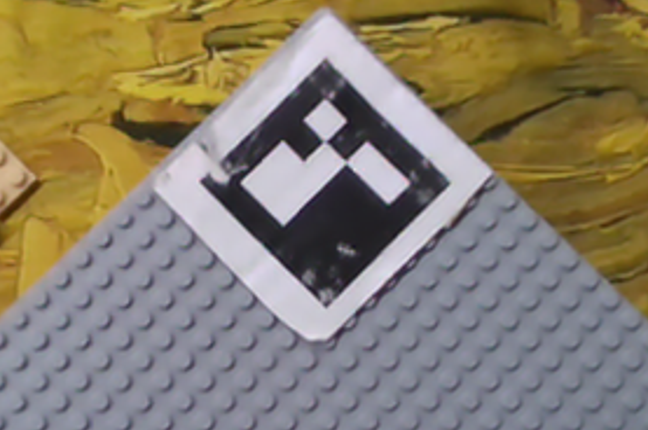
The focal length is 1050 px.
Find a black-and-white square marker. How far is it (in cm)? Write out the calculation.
Location: (321, 176)
Edge pixels: (232, 268), (410, 89)
Span in pixels = sqrt((410 - 232)^2 + (268 - 89)^2) = 252 px
Physical span ≈ 7.2 cm
Distance = focal length * physical span / span in pixels = 1050 * 7.2 / 252 = 30.0 cm
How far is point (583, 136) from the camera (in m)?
0.303
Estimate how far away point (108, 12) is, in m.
0.300
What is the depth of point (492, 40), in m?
0.303
